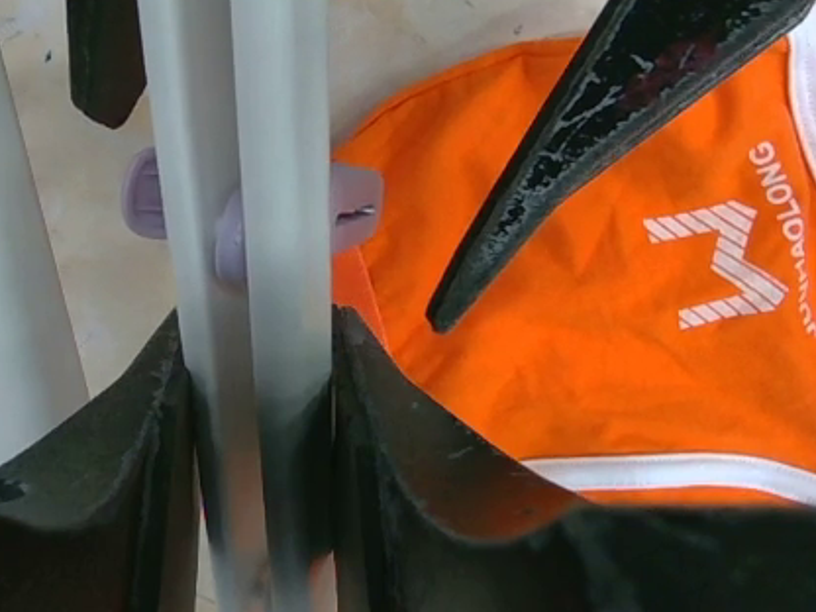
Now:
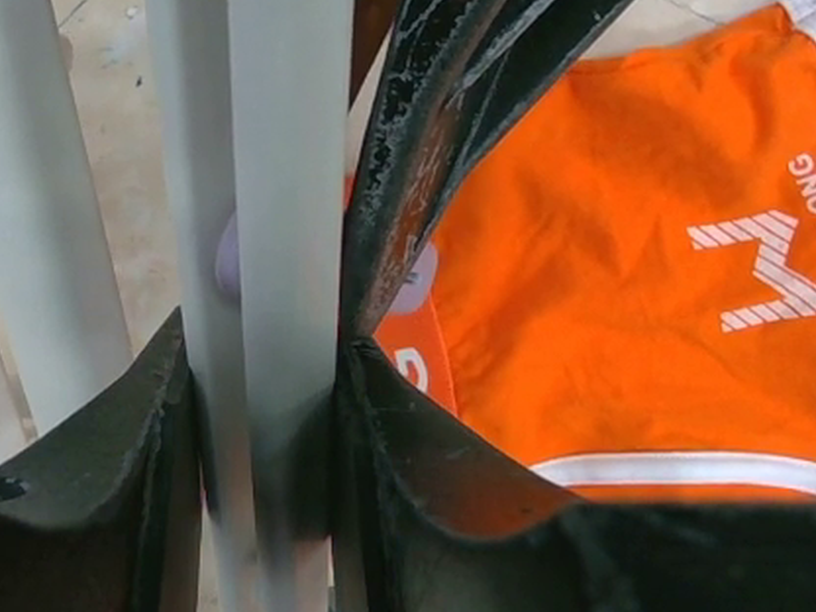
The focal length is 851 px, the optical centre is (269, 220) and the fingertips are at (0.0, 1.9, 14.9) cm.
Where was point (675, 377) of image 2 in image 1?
[631, 377]
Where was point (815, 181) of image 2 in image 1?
[775, 170]
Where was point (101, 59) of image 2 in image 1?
[5, 31]
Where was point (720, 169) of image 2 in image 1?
[679, 159]
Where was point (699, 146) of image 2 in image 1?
[658, 134]
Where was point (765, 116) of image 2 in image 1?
[728, 103]
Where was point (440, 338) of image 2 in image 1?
[385, 340]
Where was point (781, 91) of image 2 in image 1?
[744, 76]
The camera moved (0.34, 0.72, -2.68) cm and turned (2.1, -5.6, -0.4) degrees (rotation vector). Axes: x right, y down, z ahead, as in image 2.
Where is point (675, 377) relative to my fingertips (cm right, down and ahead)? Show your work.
Same point in image 1: (631, 377)
Lens distortion: small
With the camera's turn undone = (631, 377) rotated by (-2.1, 5.6, 0.4) degrees = (736, 421)
Parallax in x = 736 − 675 = 61 px
Pixels from centre = 736 − 269 = 467 px
Depth = (focal length × move right − pixels from centre × move ahead) / parallax = (851 × 0.34 − 467 × (-2.68)) / 61 = (289.34 − (-1251.56)) / 61 = 1540.9 / 61 = 25.3 cm
Right of the camera ≈ 12.2 cm
Down from the camera ≈ 4.7 cm
From the fingertips = (right, down, depth) − fingertips = (12.2, 4.7, 25.3) − (0.0, 1.9, 14.9) = (12.2, 2.8, 10.4) cm
Would the fingertips close on that exact spot? no
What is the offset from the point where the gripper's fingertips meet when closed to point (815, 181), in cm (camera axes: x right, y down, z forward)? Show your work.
Same point in image 1: (775, 170)
Lens distortion: small
With the camera's turn undone = (775, 170) rotated by (-2.1, 5.6, 0.4) degrees = (894, 203)
Parallax in x = 894 − 815 = 79 px
Pixels from centre = 894 − 269 = 625 px
Depth = (focal length × move right − pixels from centre × move ahead) / parallax = (851 × 0.34 − 625 × (-2.68)) / 79 = (289.34 − (-1675)) / 79 = 1964.34 / 79 = 24.9 cm
Right of the camera ≈ 16.2 cm
Down from the camera ≈ -1.2 cm
From the fingertips = (right, down, depth) − fingertips = (16.2, -1.2, 24.9) − (0.0, 1.9, 14.9) = (16.2, -3.1, 10.0) cm
Would the fingertips close on that exact spot? no
